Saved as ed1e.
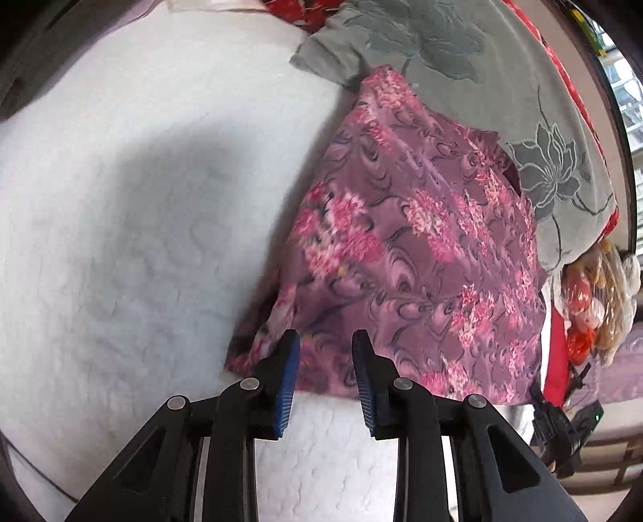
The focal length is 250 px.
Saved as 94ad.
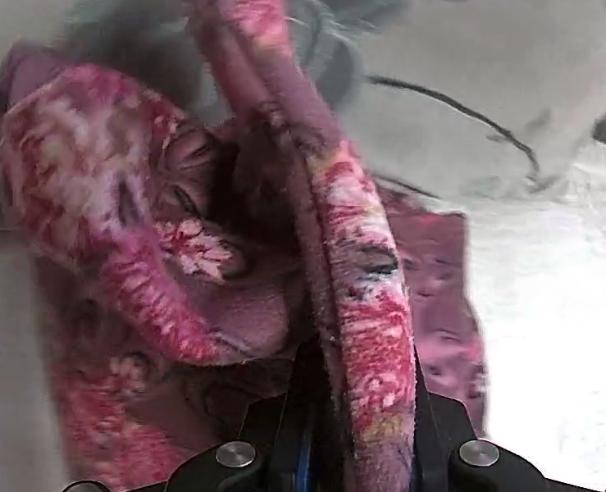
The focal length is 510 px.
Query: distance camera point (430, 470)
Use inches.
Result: 2.9 inches.
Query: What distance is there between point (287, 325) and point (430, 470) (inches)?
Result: 1.7 inches.
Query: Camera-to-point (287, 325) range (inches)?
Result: 4.1 inches.
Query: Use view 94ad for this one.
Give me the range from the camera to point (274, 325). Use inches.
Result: 4.1 inches.
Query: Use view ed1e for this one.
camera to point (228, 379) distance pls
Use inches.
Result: 4.2 inches.
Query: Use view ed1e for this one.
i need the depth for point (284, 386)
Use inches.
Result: 3.0 inches.
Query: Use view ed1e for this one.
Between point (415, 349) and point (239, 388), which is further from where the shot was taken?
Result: Point (415, 349).
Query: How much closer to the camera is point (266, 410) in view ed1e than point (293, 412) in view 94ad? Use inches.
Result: 0.9 inches.
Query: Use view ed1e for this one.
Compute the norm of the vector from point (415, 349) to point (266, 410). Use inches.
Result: 4.2 inches.
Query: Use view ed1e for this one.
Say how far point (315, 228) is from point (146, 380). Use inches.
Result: 4.5 inches.
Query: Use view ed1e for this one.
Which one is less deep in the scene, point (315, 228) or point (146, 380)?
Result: Point (146, 380).
